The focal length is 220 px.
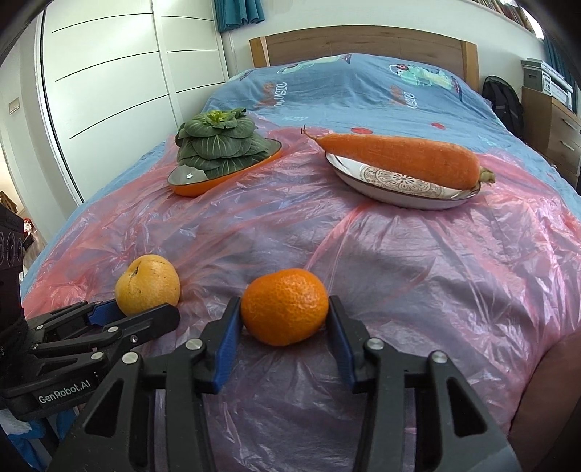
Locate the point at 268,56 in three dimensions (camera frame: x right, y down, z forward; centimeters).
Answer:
(-10.9, -130.7, 115.4)

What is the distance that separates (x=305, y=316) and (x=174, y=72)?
57.62 inches

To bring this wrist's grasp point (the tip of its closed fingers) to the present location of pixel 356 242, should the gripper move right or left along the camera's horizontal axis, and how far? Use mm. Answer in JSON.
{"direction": "right", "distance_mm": 48}

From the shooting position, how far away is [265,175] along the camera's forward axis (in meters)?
0.221

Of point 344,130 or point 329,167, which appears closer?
point 329,167

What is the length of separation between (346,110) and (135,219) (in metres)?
0.591

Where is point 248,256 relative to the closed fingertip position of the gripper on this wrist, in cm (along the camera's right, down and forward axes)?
(-2.6, -2.8, 2.6)

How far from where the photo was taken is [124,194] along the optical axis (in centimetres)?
30.9

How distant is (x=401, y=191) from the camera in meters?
0.168

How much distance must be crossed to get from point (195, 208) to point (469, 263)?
0.777 feet

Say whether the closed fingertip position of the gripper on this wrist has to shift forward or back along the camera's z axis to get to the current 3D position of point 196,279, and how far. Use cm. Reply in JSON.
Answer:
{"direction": "forward", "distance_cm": 2.2}

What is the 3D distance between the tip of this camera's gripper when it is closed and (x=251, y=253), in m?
0.047

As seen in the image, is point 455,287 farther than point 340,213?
No

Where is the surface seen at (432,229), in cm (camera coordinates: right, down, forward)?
(10.8, -1.0, 13.7)

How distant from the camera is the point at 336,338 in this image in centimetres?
8.9

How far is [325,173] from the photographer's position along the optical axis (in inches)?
9.16

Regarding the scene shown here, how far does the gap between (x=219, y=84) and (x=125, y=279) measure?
1731 millimetres

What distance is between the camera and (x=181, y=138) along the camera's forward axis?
25.0 centimetres

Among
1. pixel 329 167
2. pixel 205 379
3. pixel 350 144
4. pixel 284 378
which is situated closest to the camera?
pixel 205 379

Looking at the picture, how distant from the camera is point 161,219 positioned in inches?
8.28

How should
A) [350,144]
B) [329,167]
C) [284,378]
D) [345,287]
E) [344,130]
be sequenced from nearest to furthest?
[284,378] < [345,287] < [350,144] < [329,167] < [344,130]

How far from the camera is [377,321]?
0.331 ft

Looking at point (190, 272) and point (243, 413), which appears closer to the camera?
point (243, 413)

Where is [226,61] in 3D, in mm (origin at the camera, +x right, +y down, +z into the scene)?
(-449, -1430, 1272)

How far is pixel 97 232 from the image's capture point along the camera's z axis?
22.1 cm

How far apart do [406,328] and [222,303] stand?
0.107 meters

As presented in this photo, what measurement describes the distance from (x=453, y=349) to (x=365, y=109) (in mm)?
677
